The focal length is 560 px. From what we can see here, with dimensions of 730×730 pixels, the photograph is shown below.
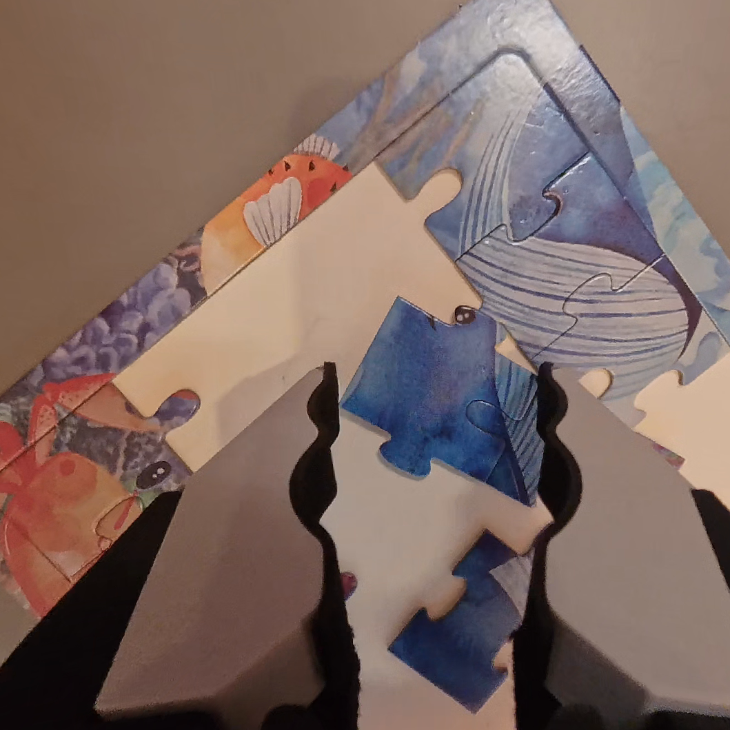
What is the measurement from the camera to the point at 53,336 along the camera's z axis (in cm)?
16.5

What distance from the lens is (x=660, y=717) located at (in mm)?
53

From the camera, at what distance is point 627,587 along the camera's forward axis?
6.8 cm

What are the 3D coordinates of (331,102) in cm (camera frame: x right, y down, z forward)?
(-0.6, -6.7, 15.7)

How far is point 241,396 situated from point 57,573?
0.242 feet

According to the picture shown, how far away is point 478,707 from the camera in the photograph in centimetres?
15.5

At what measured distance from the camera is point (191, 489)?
94 mm

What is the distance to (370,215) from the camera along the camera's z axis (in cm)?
15.6

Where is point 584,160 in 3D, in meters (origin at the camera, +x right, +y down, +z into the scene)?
(0.061, -0.054, 0.150)

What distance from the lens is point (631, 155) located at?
0.489 ft

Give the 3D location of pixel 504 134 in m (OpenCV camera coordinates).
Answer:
(0.039, -0.061, 0.152)

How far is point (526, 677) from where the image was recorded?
0.15 meters

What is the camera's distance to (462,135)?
15.3cm
